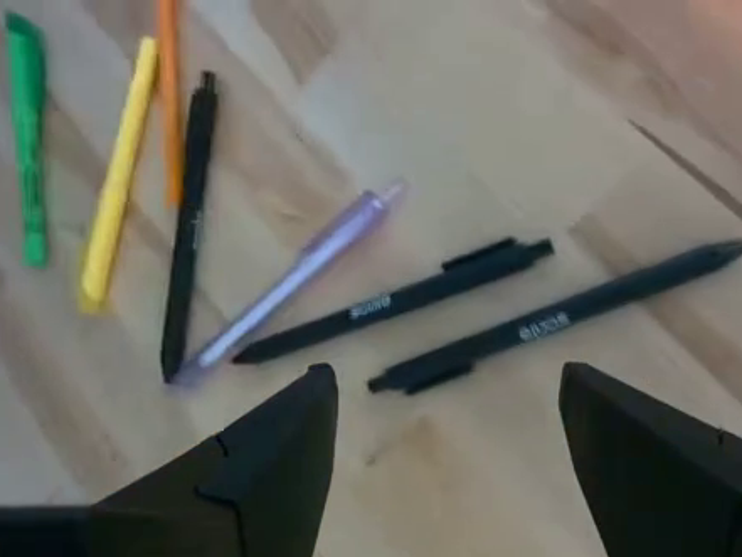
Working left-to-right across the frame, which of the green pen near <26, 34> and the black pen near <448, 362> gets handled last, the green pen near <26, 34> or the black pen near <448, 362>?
the black pen
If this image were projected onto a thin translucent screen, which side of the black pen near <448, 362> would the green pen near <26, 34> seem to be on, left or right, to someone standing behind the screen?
right
